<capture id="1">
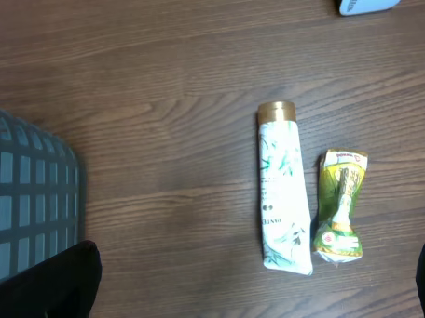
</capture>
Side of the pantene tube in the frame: right.
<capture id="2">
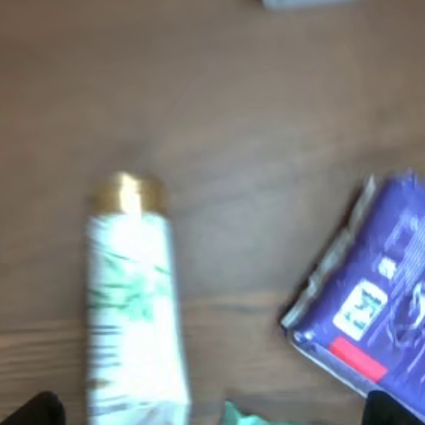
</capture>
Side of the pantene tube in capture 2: left.
